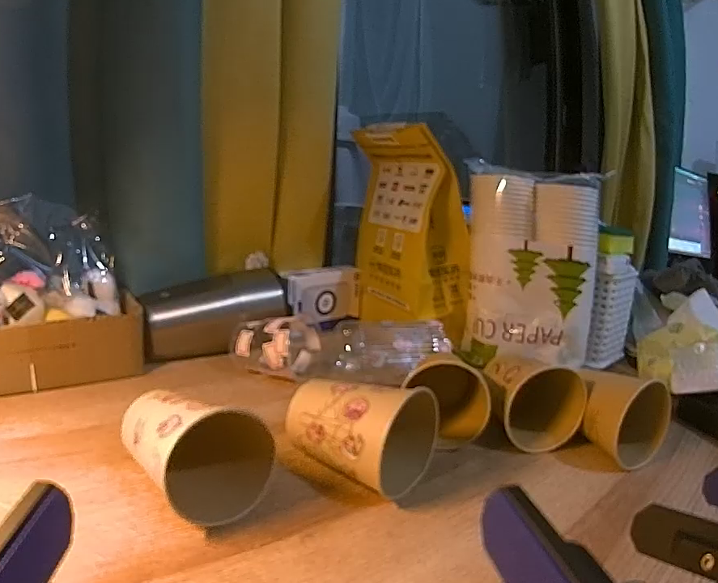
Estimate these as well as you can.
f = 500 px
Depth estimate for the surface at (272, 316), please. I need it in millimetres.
Estimated at 516 mm.
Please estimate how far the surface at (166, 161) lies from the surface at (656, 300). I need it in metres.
Roughly 0.609 m in a straight line.
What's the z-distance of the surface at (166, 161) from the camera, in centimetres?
The camera is 45.9 cm from the surface at (166, 161).
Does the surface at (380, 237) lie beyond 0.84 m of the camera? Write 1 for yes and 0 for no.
0
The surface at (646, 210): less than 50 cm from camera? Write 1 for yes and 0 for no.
0
